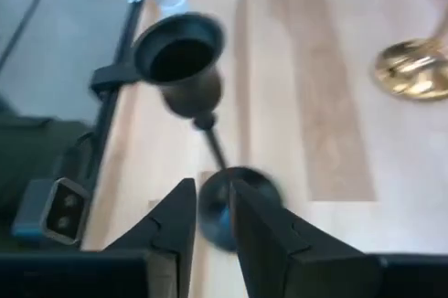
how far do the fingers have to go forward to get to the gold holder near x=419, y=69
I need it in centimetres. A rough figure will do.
Around 16 centimetres forward.
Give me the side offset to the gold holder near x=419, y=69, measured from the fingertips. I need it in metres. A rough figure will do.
Probably 0.18 metres to the right.
